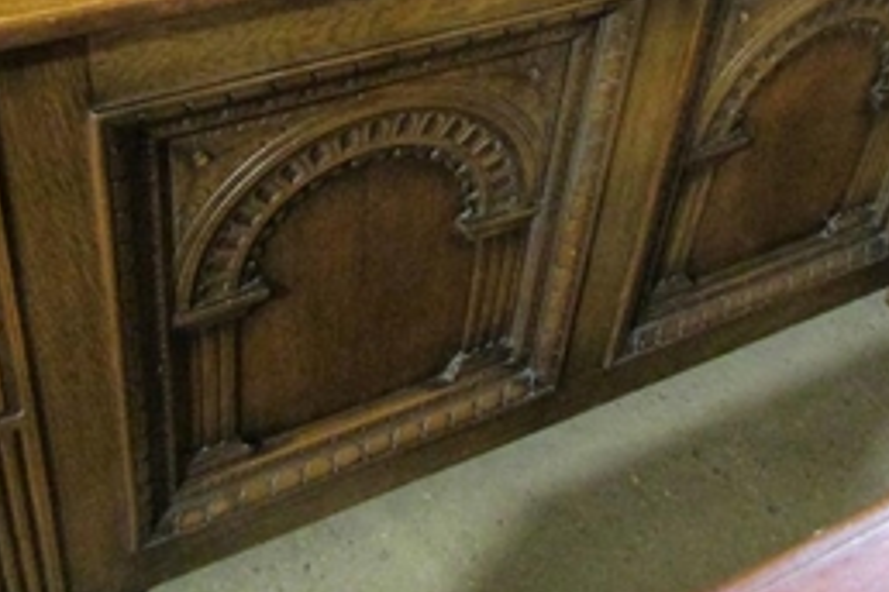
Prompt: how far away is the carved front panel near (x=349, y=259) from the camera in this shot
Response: Roughly 1116 mm.

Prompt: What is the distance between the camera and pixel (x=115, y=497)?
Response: Close to 1116 mm.

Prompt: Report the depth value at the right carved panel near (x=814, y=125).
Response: About 1317 mm.

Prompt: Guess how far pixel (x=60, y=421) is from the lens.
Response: About 1040 mm from the camera.

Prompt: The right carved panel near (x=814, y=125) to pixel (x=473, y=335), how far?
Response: Just about 339 mm.

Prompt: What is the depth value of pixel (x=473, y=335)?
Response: 1251 mm or so.

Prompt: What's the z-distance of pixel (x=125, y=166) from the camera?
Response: About 949 mm from the camera.

